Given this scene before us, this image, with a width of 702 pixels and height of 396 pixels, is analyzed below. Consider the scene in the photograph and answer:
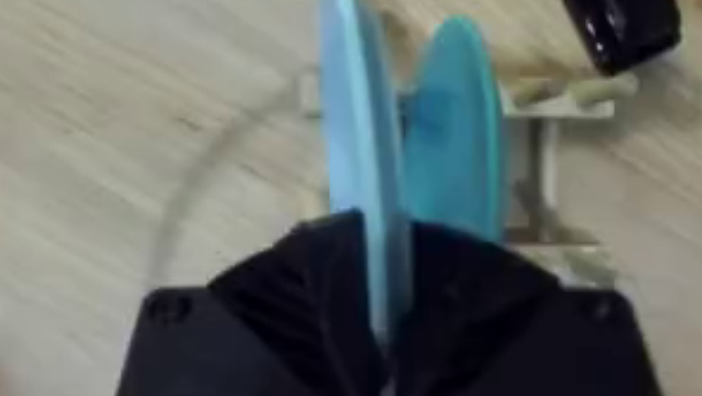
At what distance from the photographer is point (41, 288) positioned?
0.360 meters

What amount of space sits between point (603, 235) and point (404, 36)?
0.117m

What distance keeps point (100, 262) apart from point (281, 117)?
0.094 meters

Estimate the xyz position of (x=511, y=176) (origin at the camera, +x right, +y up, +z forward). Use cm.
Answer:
(6.6, 0.9, 35.6)

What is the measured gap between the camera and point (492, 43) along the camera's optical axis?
0.357m

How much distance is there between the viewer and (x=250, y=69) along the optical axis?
0.357 meters

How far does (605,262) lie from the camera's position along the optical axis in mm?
347

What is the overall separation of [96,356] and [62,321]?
2.0 cm

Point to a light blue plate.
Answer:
(356, 148)

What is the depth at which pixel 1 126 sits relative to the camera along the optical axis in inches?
14.08

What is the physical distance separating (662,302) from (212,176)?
195 mm

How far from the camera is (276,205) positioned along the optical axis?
1.177 feet

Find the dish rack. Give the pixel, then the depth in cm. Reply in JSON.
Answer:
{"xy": [541, 186], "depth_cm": 35.3}

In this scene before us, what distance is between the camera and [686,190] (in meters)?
0.359

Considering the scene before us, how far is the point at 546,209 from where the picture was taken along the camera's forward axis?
0.352 m

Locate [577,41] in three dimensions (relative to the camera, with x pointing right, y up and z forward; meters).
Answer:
(0.095, 0.065, 0.357)
